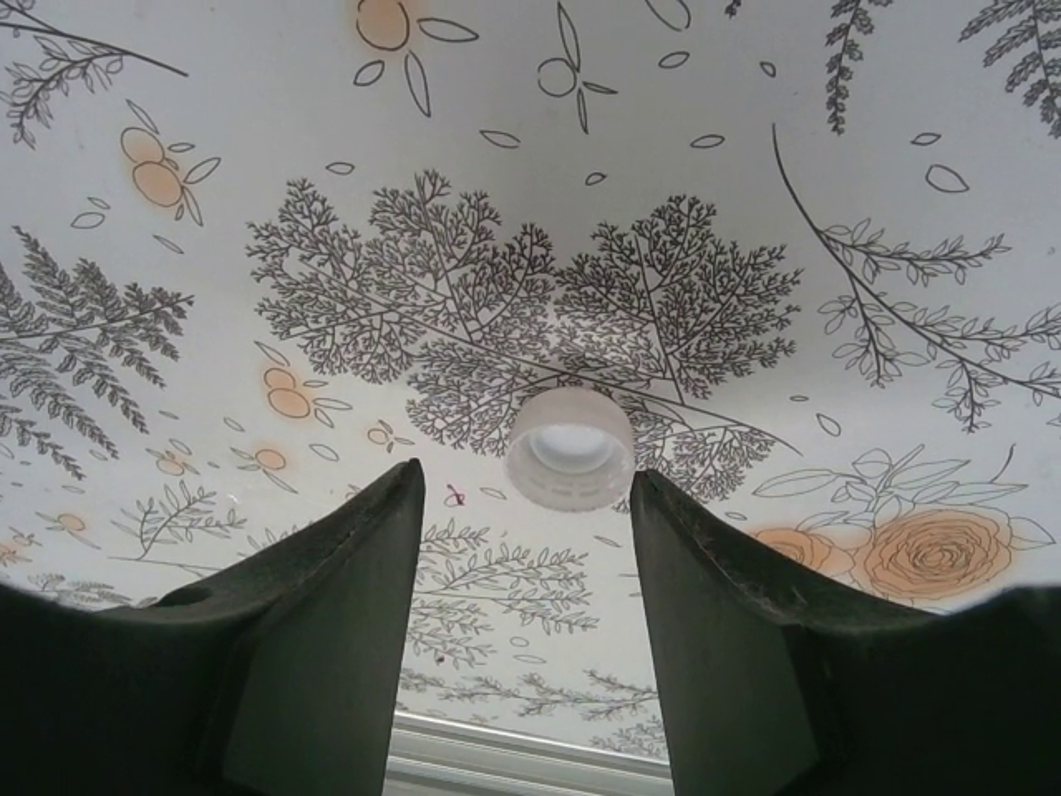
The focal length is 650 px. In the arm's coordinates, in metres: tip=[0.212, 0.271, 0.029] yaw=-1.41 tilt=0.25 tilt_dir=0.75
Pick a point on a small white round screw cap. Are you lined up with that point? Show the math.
Small white round screw cap: at (571, 448)
Going straight down, the gripper lands at: (530, 460)
Gap right in the picture ≈ 0.009 m
Gap up in the picture ≈ 0.001 m
Picture right, in the arm's axes = (cos(yaw), sin(yaw)) = (cos(-1.41), sin(-1.41)) = (0.160, -0.987)
Picture up, in the arm's axes = (-sin(yaw), cos(yaw)) = (0.987, 0.160)
Move = gap right · picture right + gap up · picture up = 0.009 · (0.160, -0.987) + 0.001 · (0.987, 0.160) = (0.002, -0.009) m
New position = tip + move = (0.212, 0.271) + (0.002, -0.009) = (0.214, 0.262) m
Length of the move = √(0.002² + (-0.009)²) = 0.009 m
Lined up (within 0.02 m)? 0.009 < 0.02, so yes
